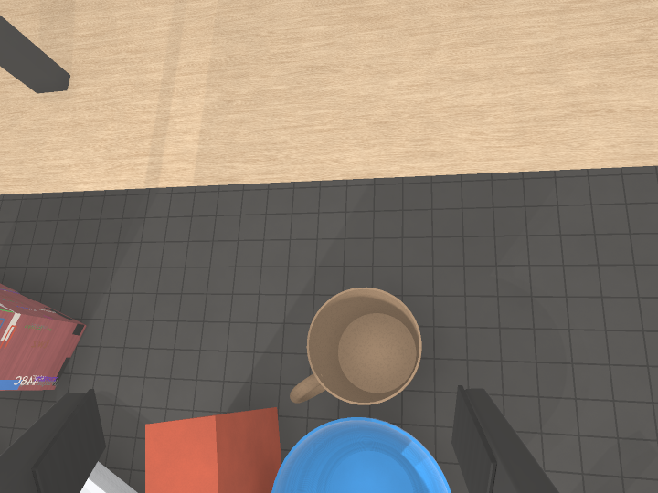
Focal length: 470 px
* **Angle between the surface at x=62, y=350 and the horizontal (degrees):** 90 degrees
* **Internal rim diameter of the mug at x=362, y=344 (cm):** 8 centimeters
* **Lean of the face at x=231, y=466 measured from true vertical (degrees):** 0 degrees
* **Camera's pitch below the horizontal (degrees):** 70 degrees
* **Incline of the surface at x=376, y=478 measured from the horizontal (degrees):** 0 degrees
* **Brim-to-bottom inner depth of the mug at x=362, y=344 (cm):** 9 centimeters
